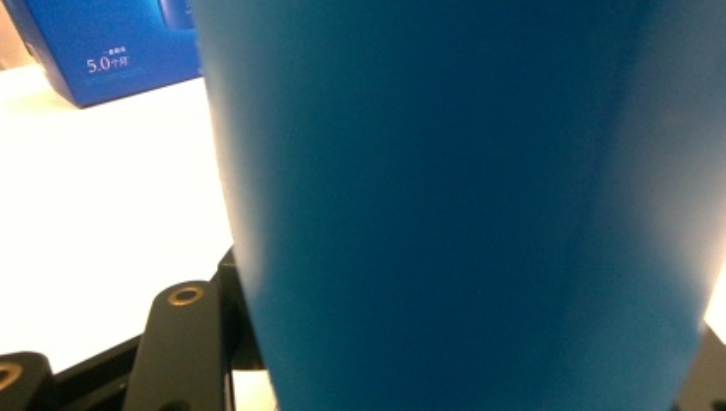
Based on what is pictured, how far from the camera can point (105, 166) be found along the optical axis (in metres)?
0.229

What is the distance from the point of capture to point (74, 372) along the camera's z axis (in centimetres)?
6.9

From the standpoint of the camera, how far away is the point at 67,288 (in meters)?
0.147

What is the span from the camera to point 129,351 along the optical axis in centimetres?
7.5

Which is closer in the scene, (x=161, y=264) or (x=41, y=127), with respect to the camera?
(x=161, y=264)

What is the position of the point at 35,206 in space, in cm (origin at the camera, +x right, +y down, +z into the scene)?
(-17.4, 0.0, 19.6)

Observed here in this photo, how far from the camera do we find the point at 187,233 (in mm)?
173

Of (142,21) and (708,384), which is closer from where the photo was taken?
(708,384)

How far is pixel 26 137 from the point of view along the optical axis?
26.9 centimetres

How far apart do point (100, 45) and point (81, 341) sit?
0.279 m

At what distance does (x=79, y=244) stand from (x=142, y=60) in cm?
22.8

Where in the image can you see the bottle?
(463, 206)

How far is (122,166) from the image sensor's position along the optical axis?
0.228 metres

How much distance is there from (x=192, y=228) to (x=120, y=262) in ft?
0.105

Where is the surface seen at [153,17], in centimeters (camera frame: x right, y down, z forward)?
(-18.3, -16.5, 32.3)

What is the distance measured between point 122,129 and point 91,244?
14.1cm

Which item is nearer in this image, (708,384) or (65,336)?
(708,384)

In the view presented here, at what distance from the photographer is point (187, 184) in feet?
0.684
